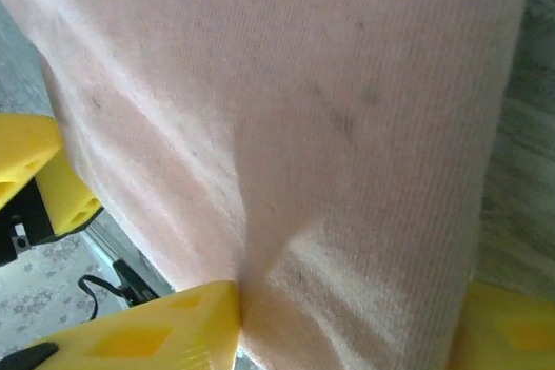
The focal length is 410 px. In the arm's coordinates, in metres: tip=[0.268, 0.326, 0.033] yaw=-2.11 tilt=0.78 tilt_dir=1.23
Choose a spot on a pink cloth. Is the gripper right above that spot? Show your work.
Pink cloth: pixel (277, 64)
Going straight down, the gripper lands at: (333, 297)
Error right in the picture ~ -0.013 m
Error up in the picture ~ 0.053 m
Picture right, in the arm's axes = (cos(yaw), sin(yaw)) = (cos(-2.11), sin(-2.11)) = (-0.513, -0.858)
Picture up, in the arm's axes = (-sin(yaw), cos(yaw)) = (0.858, -0.513)
Move = error right * picture right + error up * picture up = -0.013 * (-0.513, -0.858) + 0.053 * (0.858, -0.513) = (0.052, -0.016) m
Target = tip + move = (0.268, 0.326) + (0.052, -0.016) = (0.320, 0.310) m
Distance to move = sqrt(0.052**2 + (-0.016)**2) = 0.054 m
Lined up (within 0.02 m)? 0.054 >= 0.02, so no
